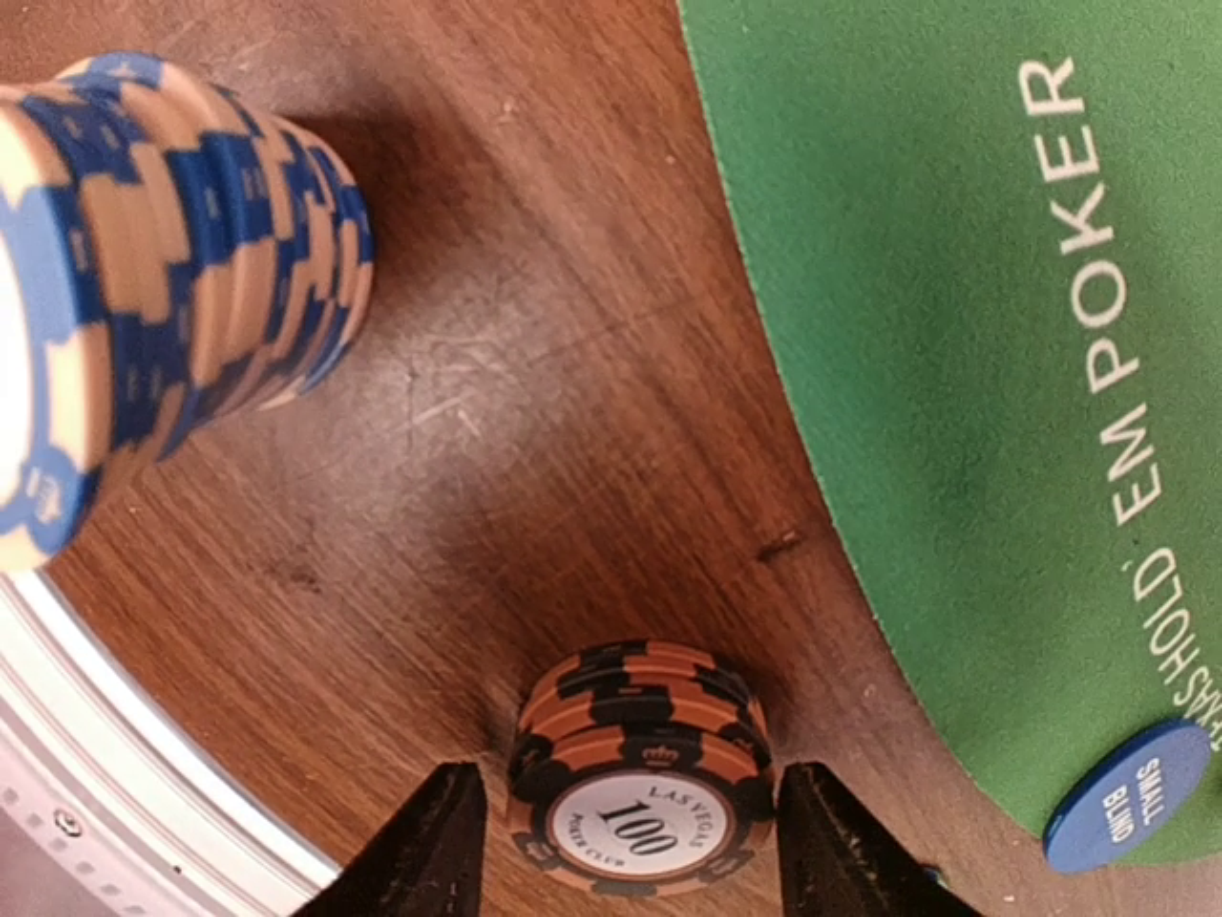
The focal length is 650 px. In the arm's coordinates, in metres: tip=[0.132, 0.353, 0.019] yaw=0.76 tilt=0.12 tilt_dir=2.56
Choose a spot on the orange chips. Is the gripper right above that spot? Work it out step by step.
Orange chips: pixel (640, 776)
Spot straight below the gripper: (631, 801)
Gap right in the image ≈ 0.002 m
Gap up in the image ≈ 0.016 m
Image right, in the arm's axes = (cos(yaw), sin(yaw)) = (cos(0.76), sin(0.76)) = (0.725, 0.689)
Image up, in the arm's axes = (-sin(yaw), cos(yaw)) = (-0.689, 0.725)
Move = gap right * image right + gap up * image up = 0.002 * (0.725, 0.689) + 0.016 * (-0.689, 0.725) = (-0.010, 0.013) m
New position = tip + move = (0.132, 0.353) + (-0.010, 0.013) = (0.122, 0.366) m
Length of the move = sqrt((-0.010)^2 + 0.013^2) = 0.016 m
Lined up (within 0.02 m)? 0.016 < 0.02, so yes
